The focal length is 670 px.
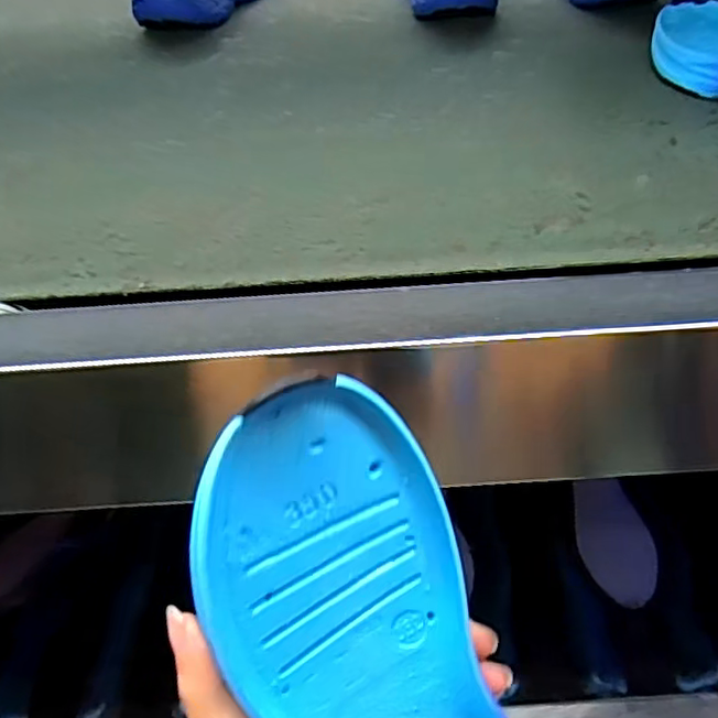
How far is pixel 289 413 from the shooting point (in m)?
0.223

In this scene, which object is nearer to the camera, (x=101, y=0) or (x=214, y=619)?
(x=214, y=619)

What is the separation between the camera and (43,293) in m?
0.343

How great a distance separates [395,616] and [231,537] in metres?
0.072

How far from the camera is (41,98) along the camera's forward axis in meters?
0.548

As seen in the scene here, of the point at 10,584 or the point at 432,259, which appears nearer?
the point at 432,259

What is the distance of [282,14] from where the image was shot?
2.205ft

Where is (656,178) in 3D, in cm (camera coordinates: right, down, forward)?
(16.7, -10.1, 36.8)

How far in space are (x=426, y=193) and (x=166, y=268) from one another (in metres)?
0.145

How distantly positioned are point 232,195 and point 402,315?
6.41 inches

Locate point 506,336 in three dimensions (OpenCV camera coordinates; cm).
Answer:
(6.1, -0.9, 27.4)

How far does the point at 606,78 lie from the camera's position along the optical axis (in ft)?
1.617

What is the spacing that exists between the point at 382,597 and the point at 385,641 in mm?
17

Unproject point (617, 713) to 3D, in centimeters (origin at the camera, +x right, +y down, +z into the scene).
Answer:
(21.3, 29.3, 52.1)

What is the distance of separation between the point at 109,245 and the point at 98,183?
7.9cm

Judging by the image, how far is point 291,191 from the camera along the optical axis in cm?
39.6

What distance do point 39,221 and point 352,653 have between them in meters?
0.298

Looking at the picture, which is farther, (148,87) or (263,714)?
(148,87)

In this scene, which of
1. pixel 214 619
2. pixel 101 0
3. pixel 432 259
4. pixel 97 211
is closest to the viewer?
pixel 214 619

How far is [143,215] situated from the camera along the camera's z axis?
392mm

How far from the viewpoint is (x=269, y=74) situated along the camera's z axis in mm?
552

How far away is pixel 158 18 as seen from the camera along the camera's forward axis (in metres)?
0.644

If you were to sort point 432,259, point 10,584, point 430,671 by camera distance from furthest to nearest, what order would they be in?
point 10,584 > point 432,259 > point 430,671
